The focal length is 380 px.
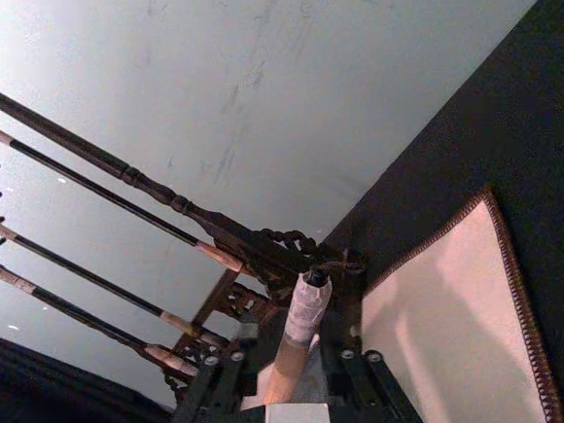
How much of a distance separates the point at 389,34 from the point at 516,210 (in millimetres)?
204

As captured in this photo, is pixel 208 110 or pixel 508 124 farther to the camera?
pixel 208 110

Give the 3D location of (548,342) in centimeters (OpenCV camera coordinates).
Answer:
(10.4, 5.1, 15.2)

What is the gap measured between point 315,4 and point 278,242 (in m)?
0.210

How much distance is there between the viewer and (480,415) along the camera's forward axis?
0.527 ft

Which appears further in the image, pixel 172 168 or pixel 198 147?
pixel 172 168

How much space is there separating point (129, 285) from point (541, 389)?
2.204 ft

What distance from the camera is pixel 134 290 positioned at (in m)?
0.702

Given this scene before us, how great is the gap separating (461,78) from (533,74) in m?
0.099

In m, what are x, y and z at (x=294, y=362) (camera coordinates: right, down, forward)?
(0.005, 0.062, 0.158)

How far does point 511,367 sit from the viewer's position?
0.158 m

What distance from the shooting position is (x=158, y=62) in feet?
1.310

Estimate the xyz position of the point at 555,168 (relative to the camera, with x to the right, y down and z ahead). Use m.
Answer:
(0.135, -0.021, 0.191)

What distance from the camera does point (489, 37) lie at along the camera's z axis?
1.036ft

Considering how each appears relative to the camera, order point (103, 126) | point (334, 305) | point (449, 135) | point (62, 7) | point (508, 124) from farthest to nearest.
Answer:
point (103, 126), point (62, 7), point (449, 135), point (334, 305), point (508, 124)

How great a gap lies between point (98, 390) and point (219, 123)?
91.1 cm

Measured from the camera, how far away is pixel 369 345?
267mm

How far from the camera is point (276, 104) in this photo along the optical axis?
1.315 ft

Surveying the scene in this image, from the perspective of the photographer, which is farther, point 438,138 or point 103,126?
point 103,126

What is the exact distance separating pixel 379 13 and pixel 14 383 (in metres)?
1.168

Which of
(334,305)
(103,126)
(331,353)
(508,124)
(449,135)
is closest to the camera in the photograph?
(331,353)

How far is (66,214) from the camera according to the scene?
599 millimetres

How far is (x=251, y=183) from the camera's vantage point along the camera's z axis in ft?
1.567
